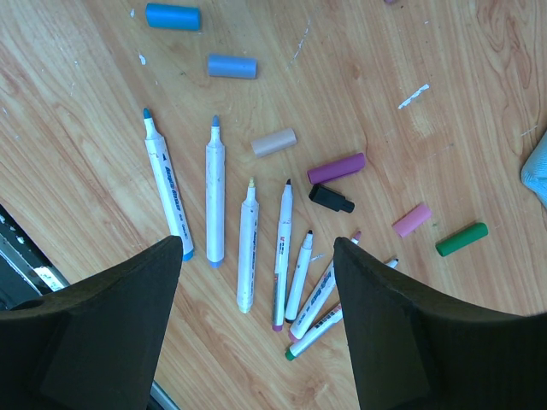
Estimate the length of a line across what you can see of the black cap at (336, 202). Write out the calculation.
True size ~ 3.6 cm
Opposite edges: (311, 190), (352, 210)
Size in the image = sqrt((352 - 311)**2 + (210 - 190)**2) = 46 px
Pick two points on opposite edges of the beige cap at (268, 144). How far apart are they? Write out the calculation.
True size ~ 3.0 cm
Opposite edges: (254, 150), (295, 134)
Size in the image = sqrt((295 - 254)**2 + (150 - 134)**2) = 44 px
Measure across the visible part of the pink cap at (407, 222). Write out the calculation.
True size ~ 3.1 cm
Opposite edges: (396, 232), (427, 208)
Size in the image = sqrt((427 - 396)**2 + (232 - 208)**2) = 39 px
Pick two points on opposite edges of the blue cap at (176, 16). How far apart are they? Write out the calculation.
True size ~ 3.1 cm
Opposite edges: (146, 14), (200, 19)
Size in the image = sqrt((200 - 146)**2 + (19 - 14)**2) = 54 px
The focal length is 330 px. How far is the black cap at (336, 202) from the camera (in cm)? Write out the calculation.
Distance = focal length * true size / size in the image = 330 * 3.6 / 46 = 25.8 cm
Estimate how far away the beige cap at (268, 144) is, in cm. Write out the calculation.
Distance = focal length * true size / size in the image = 330 * 3.0 / 44 = 22.5 cm
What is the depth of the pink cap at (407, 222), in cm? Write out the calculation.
Distance = focal length * true size / size in the image = 330 * 3.1 / 39 = 26.2 cm
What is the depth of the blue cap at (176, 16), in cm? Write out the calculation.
Distance = focal length * true size / size in the image = 330 * 3.1 / 54 = 18.9 cm
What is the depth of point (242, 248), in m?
0.253
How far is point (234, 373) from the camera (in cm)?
30.4
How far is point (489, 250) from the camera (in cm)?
29.2
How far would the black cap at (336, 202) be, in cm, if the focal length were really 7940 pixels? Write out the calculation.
Distance = focal length * true size / size in the image = 7940 * 3.6 / 46 = 621.4 cm
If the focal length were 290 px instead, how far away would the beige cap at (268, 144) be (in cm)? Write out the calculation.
Distance = focal length * true size / size in the image = 290 * 3.0 / 44 = 19.8 cm
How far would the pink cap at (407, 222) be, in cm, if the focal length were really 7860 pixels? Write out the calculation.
Distance = focal length * true size / size in the image = 7860 * 3.1 / 39 = 624.8 cm
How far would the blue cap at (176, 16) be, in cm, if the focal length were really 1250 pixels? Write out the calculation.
Distance = focal length * true size / size in the image = 1250 * 3.1 / 54 = 71.8 cm
